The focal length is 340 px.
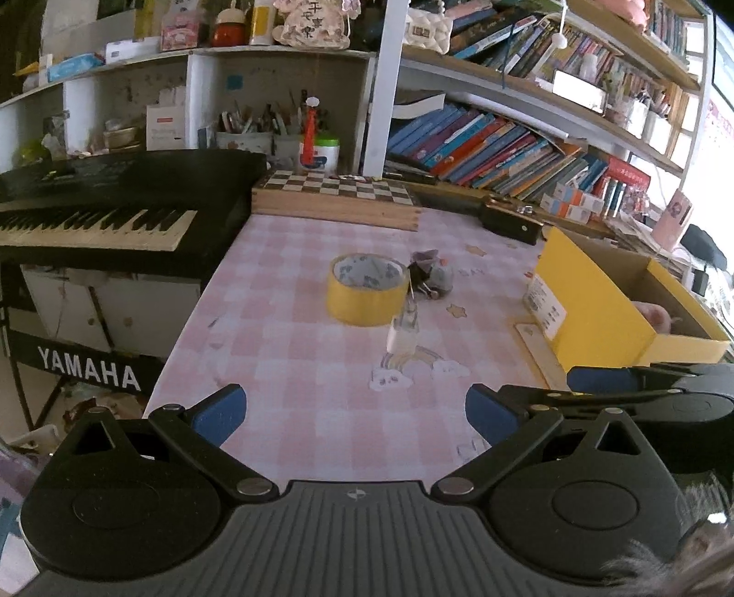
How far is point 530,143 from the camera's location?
2.280 feet

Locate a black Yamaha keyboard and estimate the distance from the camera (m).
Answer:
[106, 216], 0.467 m

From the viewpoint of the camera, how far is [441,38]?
50.9 cm

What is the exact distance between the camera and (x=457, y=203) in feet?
2.362

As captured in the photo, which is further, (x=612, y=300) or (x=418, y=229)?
(x=418, y=229)

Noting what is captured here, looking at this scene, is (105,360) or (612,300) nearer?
(612,300)

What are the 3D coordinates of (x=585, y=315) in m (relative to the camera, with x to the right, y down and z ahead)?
(0.251, 0.011, 0.313)

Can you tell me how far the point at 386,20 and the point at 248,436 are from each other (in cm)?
68.1

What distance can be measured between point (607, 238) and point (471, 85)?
0.557 meters

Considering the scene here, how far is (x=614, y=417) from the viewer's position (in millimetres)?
72

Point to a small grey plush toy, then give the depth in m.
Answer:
(441, 276), 0.406 m

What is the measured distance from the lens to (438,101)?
61.5cm

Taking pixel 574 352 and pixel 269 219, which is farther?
pixel 269 219

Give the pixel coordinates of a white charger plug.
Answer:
(404, 329)

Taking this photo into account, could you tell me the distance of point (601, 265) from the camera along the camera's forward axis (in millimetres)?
409

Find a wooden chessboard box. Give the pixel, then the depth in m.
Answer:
(337,198), 0.546 m

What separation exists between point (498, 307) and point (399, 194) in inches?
11.28

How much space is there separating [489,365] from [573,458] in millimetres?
289

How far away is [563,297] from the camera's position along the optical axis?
0.356m

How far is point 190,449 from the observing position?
7.0cm

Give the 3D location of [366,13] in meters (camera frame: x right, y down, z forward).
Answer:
(0.024, -0.589, 0.506)

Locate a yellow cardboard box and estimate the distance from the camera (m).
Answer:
(592, 312), 0.300 m
